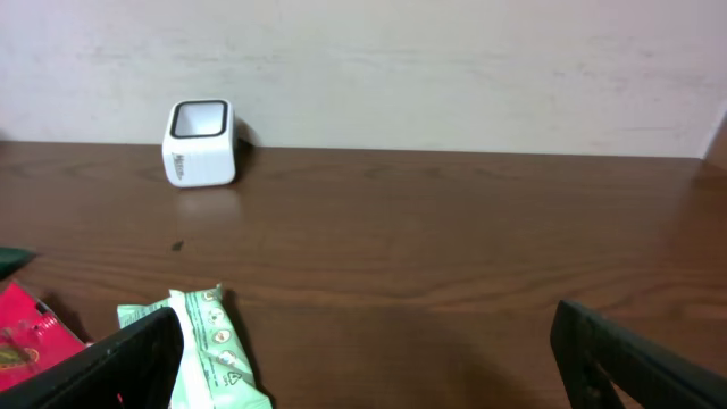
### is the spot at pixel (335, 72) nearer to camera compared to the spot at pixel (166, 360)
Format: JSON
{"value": false}

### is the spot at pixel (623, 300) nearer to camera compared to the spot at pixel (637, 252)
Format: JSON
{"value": true}

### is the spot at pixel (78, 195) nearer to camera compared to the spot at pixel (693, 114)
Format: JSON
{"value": true}

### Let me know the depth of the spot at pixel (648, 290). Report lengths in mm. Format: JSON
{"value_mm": 339}

